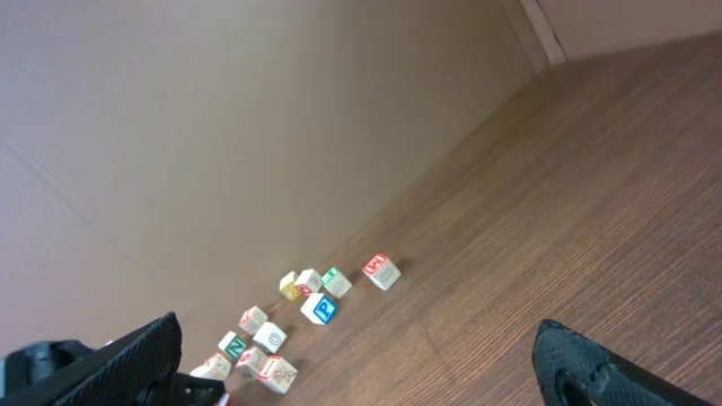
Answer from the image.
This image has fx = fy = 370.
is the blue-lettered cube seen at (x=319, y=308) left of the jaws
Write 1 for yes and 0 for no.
1

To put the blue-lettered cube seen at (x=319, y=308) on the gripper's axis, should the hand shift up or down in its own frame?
down

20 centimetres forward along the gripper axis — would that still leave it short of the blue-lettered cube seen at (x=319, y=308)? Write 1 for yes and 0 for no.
1

